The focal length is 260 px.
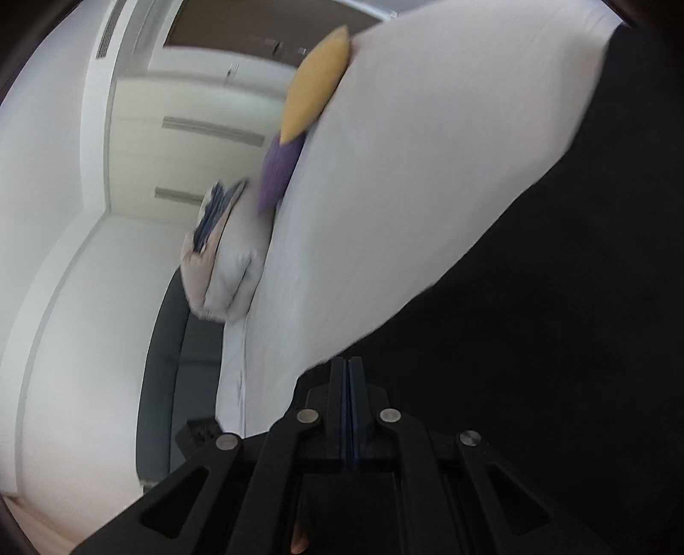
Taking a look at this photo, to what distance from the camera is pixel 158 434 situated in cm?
115.8

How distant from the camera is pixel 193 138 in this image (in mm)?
1868

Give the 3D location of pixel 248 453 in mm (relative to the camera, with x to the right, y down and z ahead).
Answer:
(-28, 48, 65)

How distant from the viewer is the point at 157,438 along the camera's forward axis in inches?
44.84

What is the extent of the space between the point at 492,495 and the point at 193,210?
9.809 ft

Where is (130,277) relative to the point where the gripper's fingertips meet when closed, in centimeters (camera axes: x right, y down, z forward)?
(-186.8, -19.2, 161.6)

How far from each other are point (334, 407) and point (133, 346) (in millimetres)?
2107

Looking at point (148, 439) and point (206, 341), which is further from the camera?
point (206, 341)

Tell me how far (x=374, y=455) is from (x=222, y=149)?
8.945 feet

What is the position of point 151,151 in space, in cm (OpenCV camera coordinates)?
(-188.1, -142.3, 176.6)

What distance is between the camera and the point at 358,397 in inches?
3.54

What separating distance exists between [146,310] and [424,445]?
228.0 centimetres

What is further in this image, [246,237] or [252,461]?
[246,237]

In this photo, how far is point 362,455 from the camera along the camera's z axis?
0.07 m

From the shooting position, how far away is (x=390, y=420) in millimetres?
76

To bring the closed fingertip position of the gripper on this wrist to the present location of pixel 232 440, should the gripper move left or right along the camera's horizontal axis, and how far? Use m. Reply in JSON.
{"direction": "left", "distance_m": 0.034}

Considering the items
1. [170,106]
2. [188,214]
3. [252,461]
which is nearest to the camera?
[252,461]

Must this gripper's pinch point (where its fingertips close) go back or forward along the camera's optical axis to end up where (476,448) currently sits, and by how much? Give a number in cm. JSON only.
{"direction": "back", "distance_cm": 7.0}

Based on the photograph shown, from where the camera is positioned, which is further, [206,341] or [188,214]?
[188,214]

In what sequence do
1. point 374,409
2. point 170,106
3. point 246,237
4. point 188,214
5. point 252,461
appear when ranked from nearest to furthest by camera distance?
point 252,461 < point 374,409 < point 246,237 < point 170,106 < point 188,214

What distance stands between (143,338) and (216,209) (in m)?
1.19

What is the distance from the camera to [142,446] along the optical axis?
41.59 inches

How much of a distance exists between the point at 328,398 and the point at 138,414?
183.9 cm

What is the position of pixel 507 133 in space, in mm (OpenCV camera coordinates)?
(118, -115, 131)

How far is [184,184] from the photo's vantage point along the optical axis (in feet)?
7.03

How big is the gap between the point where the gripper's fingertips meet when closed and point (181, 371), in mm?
1816

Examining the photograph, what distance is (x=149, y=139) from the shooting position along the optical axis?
168.0 centimetres
